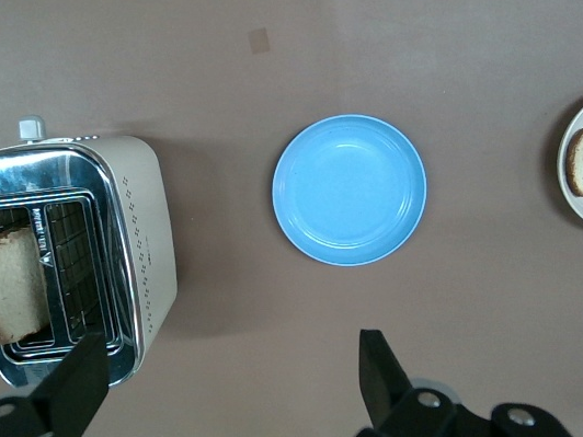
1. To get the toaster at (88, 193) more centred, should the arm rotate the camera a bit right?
No.
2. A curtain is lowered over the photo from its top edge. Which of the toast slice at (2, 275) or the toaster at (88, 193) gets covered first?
The toaster.
